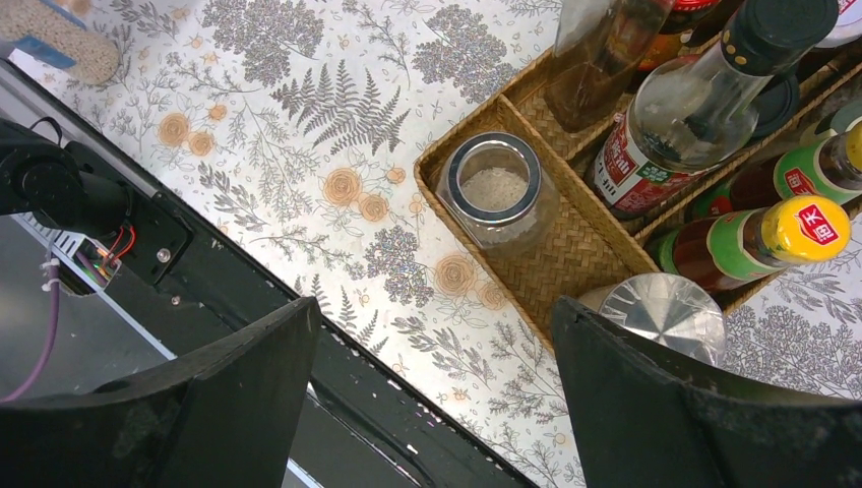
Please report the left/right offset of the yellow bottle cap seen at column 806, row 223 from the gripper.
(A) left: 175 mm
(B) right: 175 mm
B
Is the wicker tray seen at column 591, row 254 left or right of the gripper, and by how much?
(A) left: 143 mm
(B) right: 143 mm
B
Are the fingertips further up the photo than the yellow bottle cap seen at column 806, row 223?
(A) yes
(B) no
B
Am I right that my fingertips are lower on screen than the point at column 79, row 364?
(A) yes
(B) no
B
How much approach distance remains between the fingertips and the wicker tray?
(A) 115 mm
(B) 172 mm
B
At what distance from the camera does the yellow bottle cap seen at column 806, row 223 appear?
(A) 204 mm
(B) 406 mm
A
